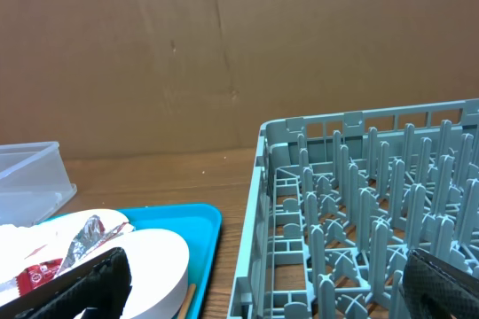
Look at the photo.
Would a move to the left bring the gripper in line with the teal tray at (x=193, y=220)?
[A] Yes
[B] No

A

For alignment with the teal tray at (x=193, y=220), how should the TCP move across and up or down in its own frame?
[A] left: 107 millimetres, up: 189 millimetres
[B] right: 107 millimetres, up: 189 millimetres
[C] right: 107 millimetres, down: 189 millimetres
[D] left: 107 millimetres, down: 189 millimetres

D

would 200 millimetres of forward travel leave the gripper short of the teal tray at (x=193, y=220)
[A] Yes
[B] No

A

